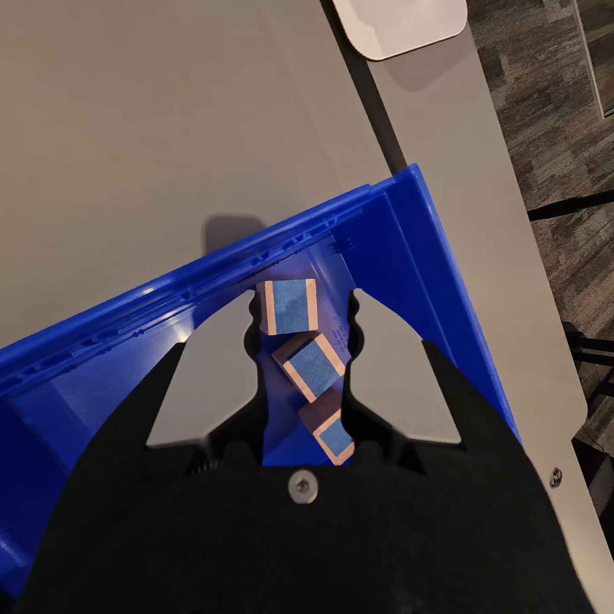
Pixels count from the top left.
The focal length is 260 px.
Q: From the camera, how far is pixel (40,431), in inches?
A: Close to 6.7 inches.
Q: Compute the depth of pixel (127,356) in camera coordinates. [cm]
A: About 18.6 centimeters.
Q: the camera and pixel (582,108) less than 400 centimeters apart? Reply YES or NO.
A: YES
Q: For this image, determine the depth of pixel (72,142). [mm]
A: Roughly 173 millimeters from the viewpoint.
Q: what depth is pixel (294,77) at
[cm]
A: 22.4 centimeters or so.
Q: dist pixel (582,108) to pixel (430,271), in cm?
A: About 246.5 centimeters apart.
